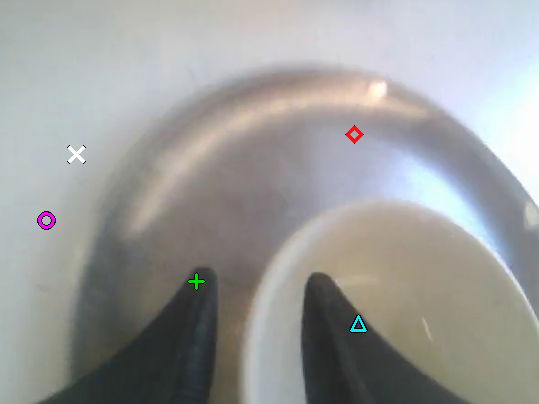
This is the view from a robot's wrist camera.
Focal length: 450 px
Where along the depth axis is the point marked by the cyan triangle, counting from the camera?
approximately 9.3 cm
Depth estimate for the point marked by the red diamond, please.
approximately 22.0 cm
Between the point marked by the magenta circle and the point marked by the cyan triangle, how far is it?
approximately 13.0 cm
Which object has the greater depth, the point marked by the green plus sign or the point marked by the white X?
the point marked by the white X
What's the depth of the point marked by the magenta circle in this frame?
approximately 17.1 cm
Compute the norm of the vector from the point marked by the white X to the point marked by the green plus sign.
approximately 10.3 cm
